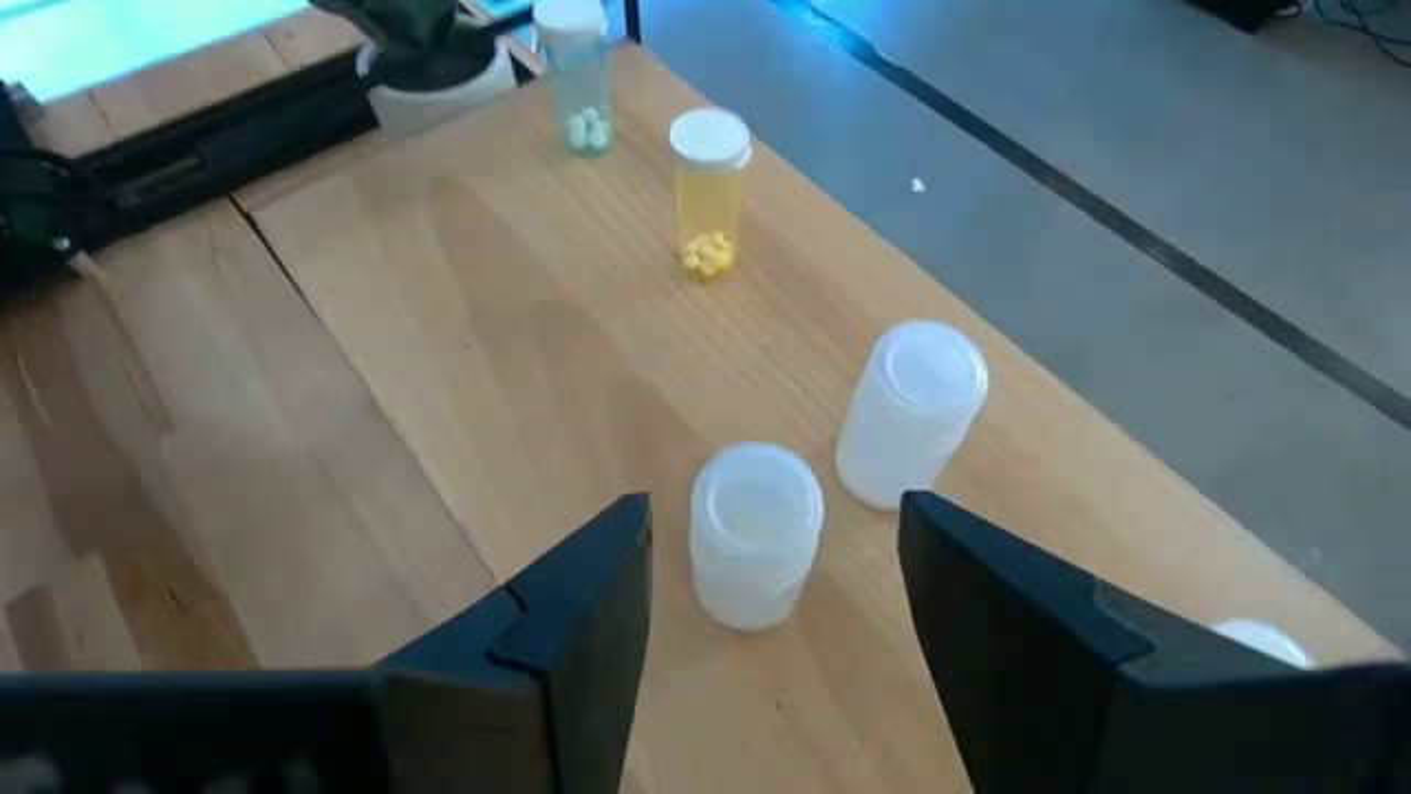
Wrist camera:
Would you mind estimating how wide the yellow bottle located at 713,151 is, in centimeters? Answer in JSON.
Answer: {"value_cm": 2.2}
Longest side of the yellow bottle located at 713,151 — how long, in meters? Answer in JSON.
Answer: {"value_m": 0.064}
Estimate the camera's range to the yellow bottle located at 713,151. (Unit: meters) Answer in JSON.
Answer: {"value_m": 0.230}
